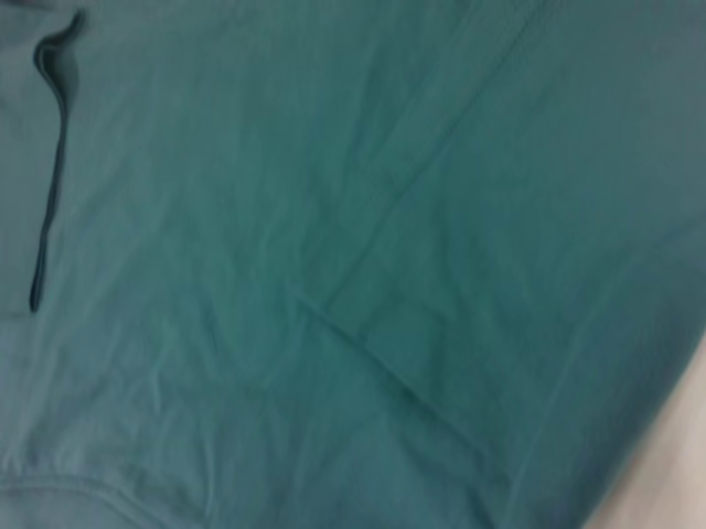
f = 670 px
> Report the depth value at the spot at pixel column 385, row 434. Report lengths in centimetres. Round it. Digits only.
24
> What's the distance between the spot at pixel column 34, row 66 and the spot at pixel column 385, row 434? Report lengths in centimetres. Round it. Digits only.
31
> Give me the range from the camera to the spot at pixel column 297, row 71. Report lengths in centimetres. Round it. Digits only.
30
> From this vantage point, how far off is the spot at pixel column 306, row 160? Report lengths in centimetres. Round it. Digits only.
28
